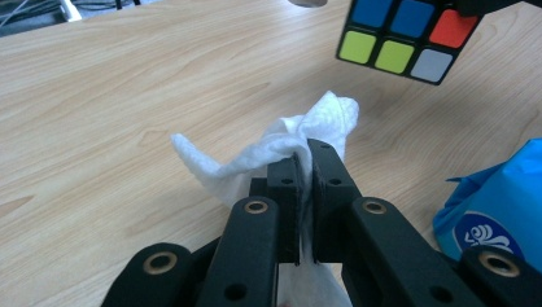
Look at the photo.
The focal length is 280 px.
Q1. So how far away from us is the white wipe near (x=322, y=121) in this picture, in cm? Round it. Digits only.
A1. 11

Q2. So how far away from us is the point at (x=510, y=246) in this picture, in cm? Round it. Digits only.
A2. 10

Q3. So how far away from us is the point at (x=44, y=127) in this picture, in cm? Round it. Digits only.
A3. 19

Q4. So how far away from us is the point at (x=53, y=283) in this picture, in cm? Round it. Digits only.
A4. 13

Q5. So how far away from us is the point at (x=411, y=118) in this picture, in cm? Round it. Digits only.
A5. 22

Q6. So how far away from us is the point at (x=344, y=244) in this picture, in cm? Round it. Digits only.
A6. 8

